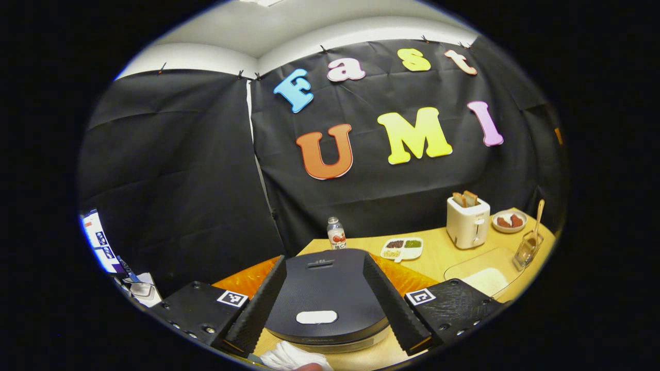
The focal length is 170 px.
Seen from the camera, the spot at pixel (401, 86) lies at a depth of 63 cm.
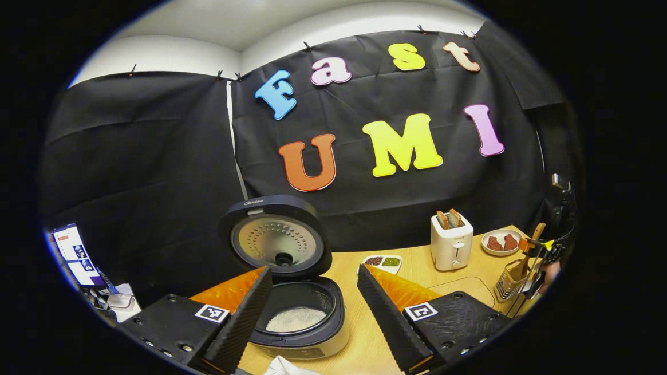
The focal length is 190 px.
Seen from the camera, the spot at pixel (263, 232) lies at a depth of 33 cm.
